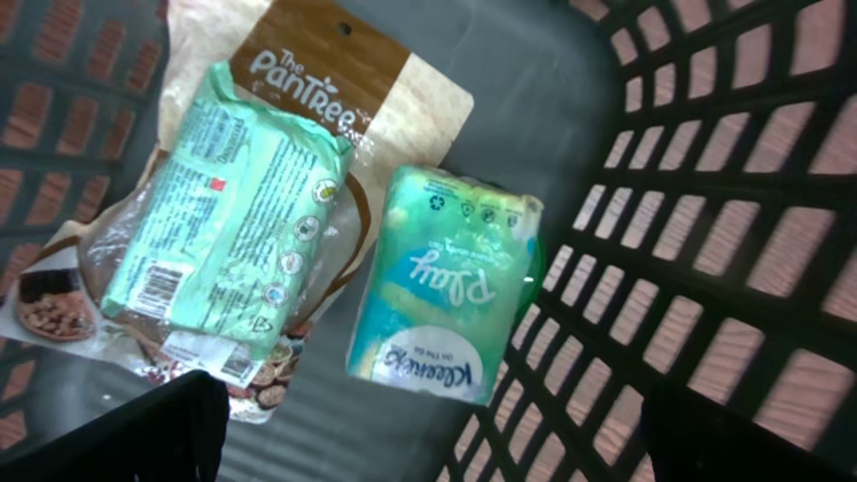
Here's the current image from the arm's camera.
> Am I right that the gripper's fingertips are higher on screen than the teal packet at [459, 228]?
No.
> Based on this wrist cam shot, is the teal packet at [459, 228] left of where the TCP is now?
No
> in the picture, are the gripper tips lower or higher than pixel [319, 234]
In the picture, the gripper tips appear lower than pixel [319, 234].
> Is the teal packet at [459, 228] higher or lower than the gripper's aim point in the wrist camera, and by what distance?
Should be 1.5 cm up.
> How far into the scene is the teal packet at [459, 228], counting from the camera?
14.0 cm or so.
